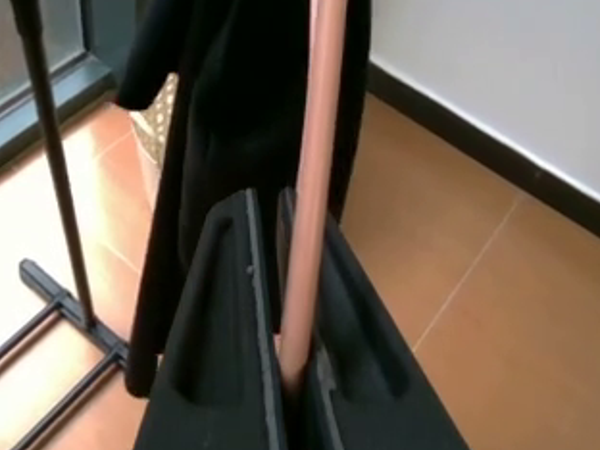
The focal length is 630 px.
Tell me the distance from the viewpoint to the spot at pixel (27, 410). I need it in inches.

41.9 inches

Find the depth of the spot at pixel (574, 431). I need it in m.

1.243 metres

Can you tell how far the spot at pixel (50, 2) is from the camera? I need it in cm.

133.2 centimetres

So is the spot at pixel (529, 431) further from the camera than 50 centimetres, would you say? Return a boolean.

True

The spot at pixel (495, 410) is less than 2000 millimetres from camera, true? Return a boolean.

True

